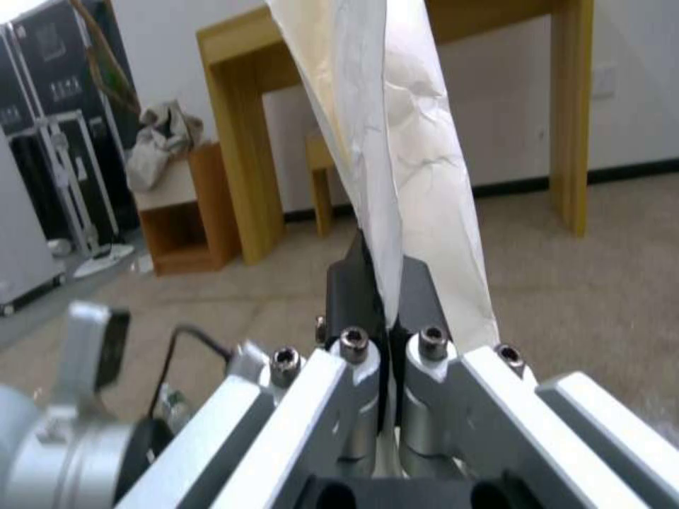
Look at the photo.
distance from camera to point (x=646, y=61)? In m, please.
1.348 meters

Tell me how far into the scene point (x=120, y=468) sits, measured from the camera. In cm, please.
21.1 centimeters

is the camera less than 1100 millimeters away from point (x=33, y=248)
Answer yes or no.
No

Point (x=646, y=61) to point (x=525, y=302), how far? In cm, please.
104.2 centimeters

